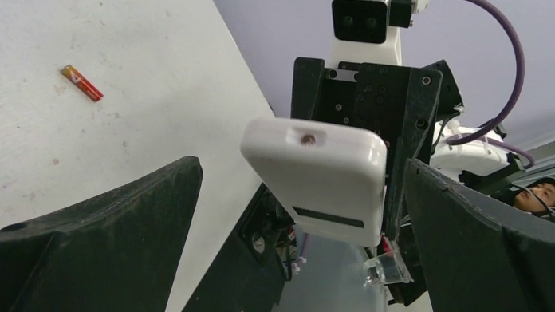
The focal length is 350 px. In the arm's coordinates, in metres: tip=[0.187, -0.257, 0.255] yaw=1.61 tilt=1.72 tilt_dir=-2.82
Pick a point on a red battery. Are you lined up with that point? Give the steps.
Red battery: at (69, 72)
Going straight down, the gripper lands at: (274, 174)
Error right in the picture: about -0.076 m
Error up in the picture: about 0.192 m
Picture right, in the arm's axes = (cos(yaw), sin(yaw)) = (cos(1.61), sin(1.61)) = (-0.039, 0.999)
Picture up, in the arm's axes = (-sin(yaw), cos(yaw)) = (-0.999, -0.039)
Move = error right * picture right + error up * picture up = -0.076 * (-0.039, 0.999) + 0.192 * (-0.999, -0.039) = (-0.189, -0.083) m
New position = tip + move = (0.187, -0.257) + (-0.189, -0.083) = (-0.002, -0.340) m
Distance to move = sqrt((-0.189)^2 + (-0.083)^2) = 0.206 m
Lined up (within 0.02 m)? 0.206 >= 0.02, so no
